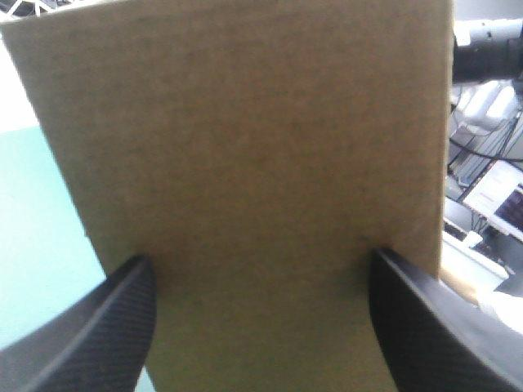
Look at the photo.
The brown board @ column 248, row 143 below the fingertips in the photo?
No.
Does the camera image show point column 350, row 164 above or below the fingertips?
Above.
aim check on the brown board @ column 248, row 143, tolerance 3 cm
No.
